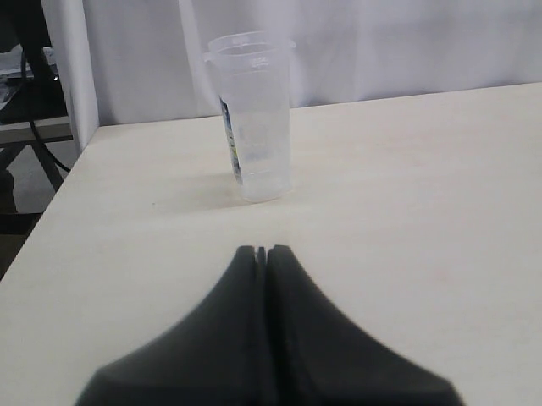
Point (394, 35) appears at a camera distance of 64.3 centimetres.
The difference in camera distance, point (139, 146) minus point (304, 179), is 10.6 centimetres.
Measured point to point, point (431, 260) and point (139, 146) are 42.2 centimetres apart.
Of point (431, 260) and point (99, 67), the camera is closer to point (431, 260).
